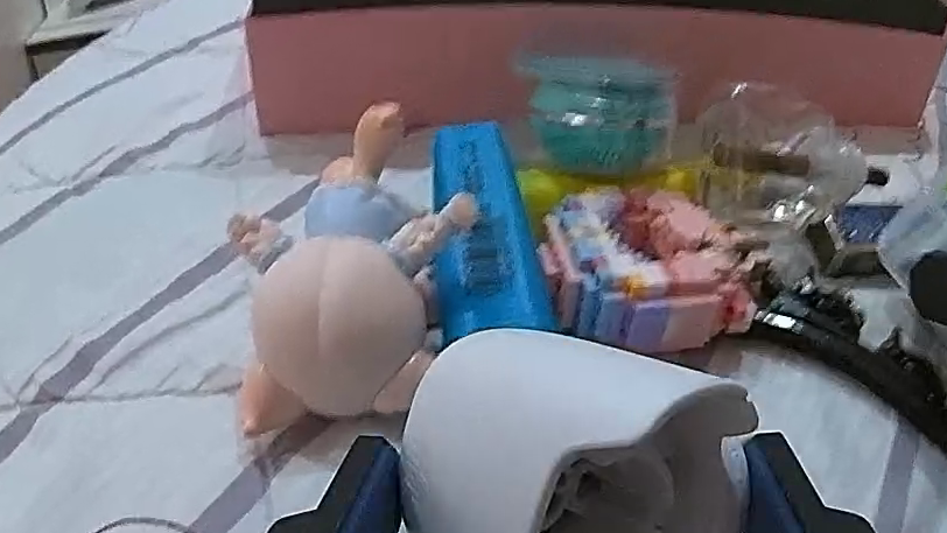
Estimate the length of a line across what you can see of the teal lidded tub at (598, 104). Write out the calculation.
Actual span ≈ 4.1 cm
Opposite edges: (531, 114), (674, 118)
Span in pixels = √((674 − 531)² + (118 − 114)²) = 143 px
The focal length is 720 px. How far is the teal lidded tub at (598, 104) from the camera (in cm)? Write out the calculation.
Depth = focal length × actual span / span in pixels = 720 × 4.1 / 143 = 20.6 cm
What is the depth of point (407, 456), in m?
0.112
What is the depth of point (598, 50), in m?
0.246
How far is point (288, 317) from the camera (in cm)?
14.1
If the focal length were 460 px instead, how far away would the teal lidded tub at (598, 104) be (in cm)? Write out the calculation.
Depth = focal length × actual span / span in pixels = 460 × 4.1 / 143 = 13.2 cm
